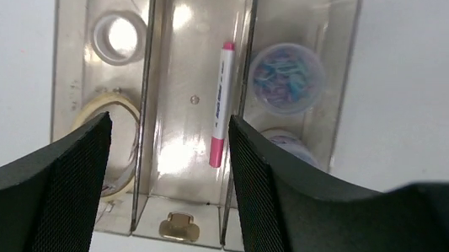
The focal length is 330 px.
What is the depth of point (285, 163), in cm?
8.9
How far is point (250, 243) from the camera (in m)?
0.098
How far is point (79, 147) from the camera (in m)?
0.104
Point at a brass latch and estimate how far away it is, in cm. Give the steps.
Pixel: (179, 226)
Opposite edges: (161, 223), (198, 229)
Size in pixels = √((198 - 161)² + (229 - 223)²) = 37 px
Physical size ≈ 3.5 cm
Distance = focal length × physical size / size in pixels = 330 × 3.5 / 37 = 31.2 cm
